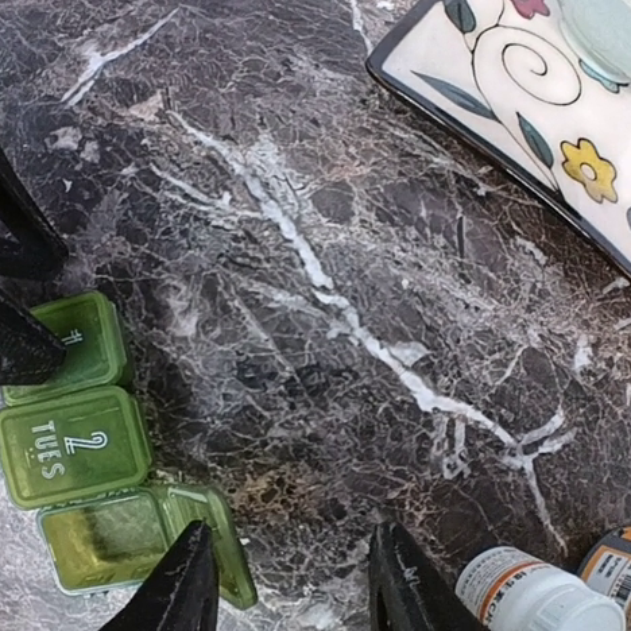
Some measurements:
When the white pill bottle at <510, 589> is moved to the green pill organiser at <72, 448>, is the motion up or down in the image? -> up
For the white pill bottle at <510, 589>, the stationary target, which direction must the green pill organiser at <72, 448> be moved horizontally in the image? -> right
